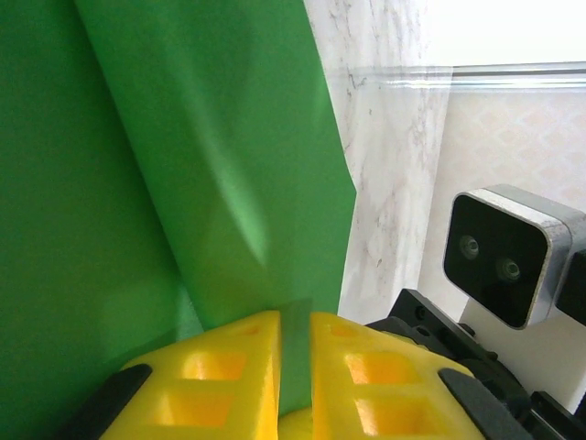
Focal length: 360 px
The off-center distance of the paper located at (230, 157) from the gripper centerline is 1.3 centimetres left.
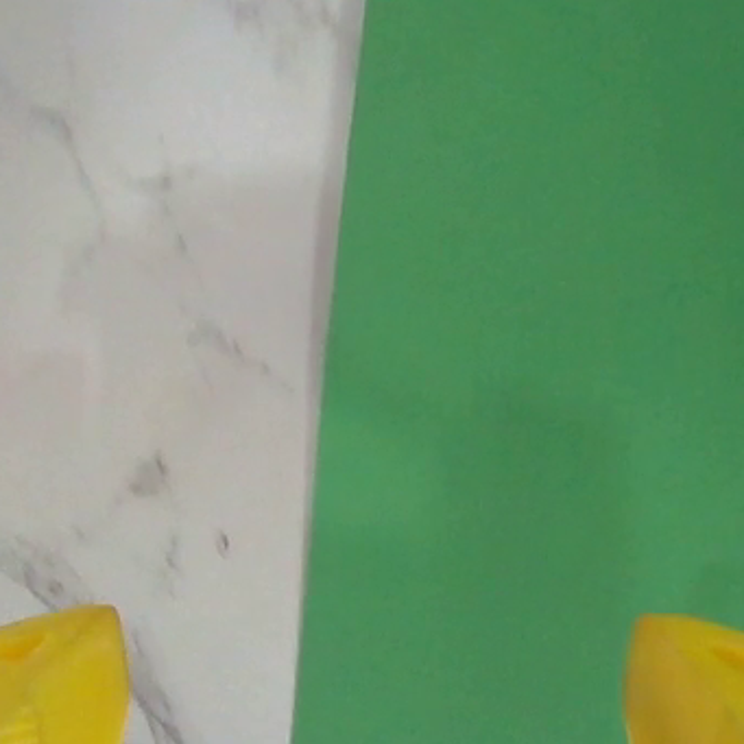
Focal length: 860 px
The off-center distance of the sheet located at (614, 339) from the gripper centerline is 4.2 centimetres right.
